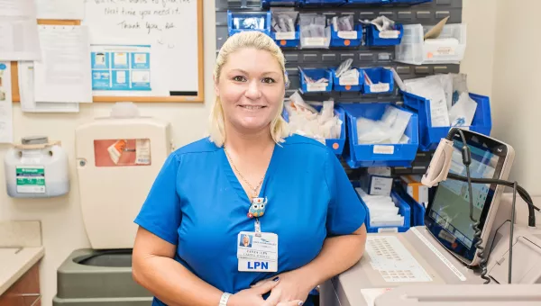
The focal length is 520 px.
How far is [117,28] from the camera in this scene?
2543 millimetres

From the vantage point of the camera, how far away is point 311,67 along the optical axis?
2553 millimetres

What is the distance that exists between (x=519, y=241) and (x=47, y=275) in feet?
7.67

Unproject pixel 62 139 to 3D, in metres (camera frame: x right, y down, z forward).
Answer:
(-1.05, -0.07, 2.63)

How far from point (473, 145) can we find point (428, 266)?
1.20 feet

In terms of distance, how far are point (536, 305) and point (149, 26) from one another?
2161mm

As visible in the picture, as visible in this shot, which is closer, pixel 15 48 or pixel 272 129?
pixel 272 129

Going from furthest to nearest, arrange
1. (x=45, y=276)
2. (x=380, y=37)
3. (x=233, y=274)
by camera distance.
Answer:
(x=45, y=276) > (x=380, y=37) > (x=233, y=274)

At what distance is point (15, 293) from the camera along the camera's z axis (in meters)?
2.46

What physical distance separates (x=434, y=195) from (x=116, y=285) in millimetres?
1493

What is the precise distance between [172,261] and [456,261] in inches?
31.7

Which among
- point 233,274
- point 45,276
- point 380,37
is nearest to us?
point 233,274

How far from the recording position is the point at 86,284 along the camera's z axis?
93.7 inches

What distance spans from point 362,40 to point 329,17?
191 millimetres

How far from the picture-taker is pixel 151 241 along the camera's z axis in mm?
1510

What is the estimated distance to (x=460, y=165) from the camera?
1512 millimetres

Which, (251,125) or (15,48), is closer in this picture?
(251,125)

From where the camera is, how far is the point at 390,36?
230 cm

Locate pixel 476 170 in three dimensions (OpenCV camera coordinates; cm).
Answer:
(56, 5, 142)

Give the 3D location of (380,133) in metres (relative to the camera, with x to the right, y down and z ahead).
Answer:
(0.49, -0.09, 2.30)

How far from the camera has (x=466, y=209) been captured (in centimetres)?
144

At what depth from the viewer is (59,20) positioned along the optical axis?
2516 millimetres
